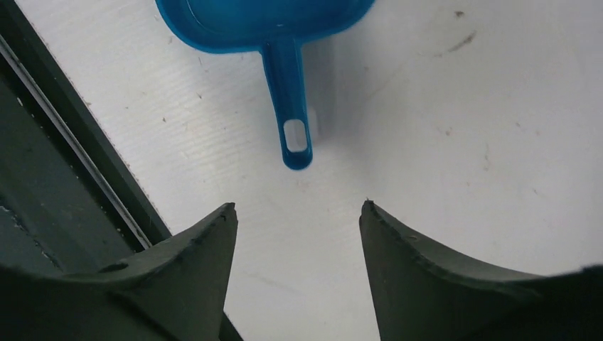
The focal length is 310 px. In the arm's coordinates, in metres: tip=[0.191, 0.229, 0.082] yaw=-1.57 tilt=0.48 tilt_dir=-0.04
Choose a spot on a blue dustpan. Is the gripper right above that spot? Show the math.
Blue dustpan: at (225, 26)
Spot straight below the gripper: (295, 167)
Error right in the picture ≈ -0.038 m
Error up in the picture ≈ 0.083 m
Picture right, in the arm's axes = (cos(yaw), sin(yaw)) = (cos(-1.57), sin(-1.57)) = (0.001, -1.000)
Picture up, in the arm's axes = (-sin(yaw), cos(yaw)) = (1.000, 0.001)
Move = error right × picture right + error up × picture up = -0.038 × (0.001, -1.000) + 0.083 × (1.000, 0.001) = (0.083, 0.038) m
Goal = tip + move = (0.191, 0.229) + (0.083, 0.038) = (0.274, 0.267) m
Length of the move = √(0.083² + 0.038²) = 0.091 m
Lined up (within 0.02 m)? 0.091 ≥ 0.02, so no
